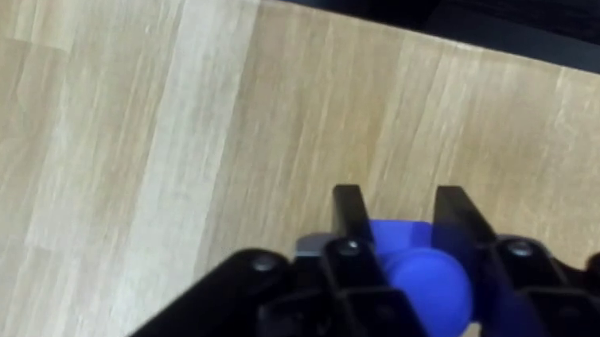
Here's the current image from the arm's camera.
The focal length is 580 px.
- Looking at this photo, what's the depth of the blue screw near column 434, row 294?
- 13.6 centimetres.
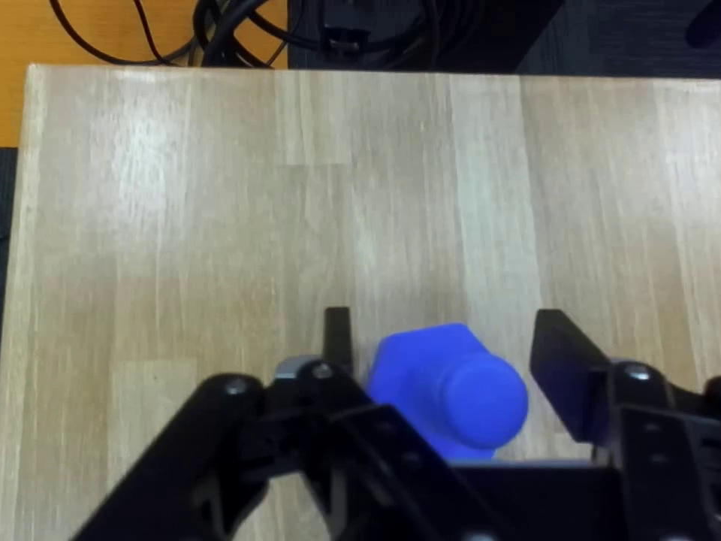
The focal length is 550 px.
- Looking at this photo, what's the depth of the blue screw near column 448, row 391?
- 13.2 centimetres.
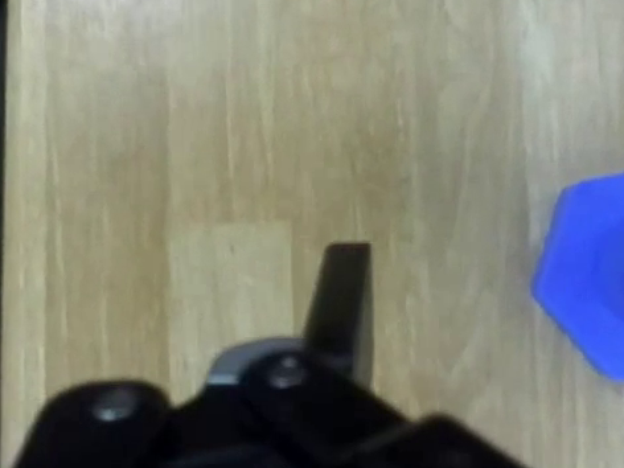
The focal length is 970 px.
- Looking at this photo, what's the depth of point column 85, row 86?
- 23.5 centimetres.
